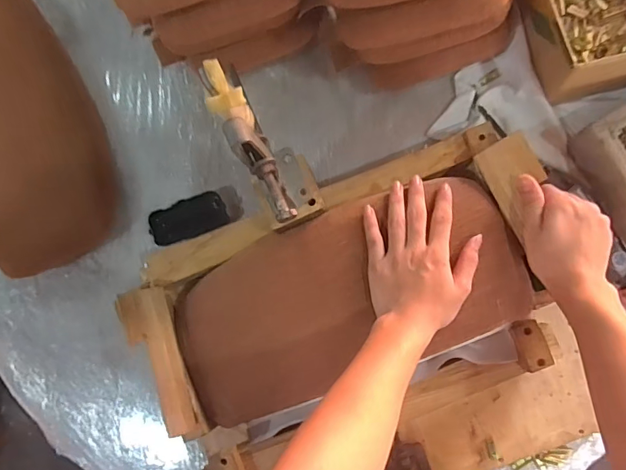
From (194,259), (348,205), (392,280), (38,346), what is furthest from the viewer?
(38,346)

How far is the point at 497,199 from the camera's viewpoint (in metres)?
0.526

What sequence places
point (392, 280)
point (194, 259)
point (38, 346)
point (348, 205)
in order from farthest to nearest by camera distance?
point (38, 346), point (194, 259), point (348, 205), point (392, 280)

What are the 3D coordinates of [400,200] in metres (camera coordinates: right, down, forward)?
(0.101, -0.037, 0.516)

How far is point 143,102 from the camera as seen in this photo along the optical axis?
704mm

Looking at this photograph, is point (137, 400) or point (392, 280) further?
point (137, 400)

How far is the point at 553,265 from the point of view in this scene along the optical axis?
0.463 meters

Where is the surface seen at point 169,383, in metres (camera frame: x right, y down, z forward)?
(-0.178, 0.186, 0.544)

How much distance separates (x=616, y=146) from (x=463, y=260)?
230 millimetres

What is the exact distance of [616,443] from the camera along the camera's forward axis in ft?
1.183

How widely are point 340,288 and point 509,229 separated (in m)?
0.211

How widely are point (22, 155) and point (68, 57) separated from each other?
163mm

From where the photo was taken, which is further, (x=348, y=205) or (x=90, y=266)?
(x=90, y=266)

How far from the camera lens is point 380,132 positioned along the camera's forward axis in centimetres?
64.3

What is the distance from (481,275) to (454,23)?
27.3cm

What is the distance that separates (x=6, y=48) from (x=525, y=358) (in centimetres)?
81.3

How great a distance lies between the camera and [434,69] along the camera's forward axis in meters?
0.606

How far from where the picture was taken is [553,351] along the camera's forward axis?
20.51 inches

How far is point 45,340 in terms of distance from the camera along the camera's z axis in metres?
0.662

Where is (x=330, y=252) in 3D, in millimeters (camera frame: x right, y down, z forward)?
(22, 23, 519)

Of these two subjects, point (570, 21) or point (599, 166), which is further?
point (570, 21)

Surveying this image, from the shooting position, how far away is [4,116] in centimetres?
66.2

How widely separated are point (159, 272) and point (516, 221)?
0.444 metres
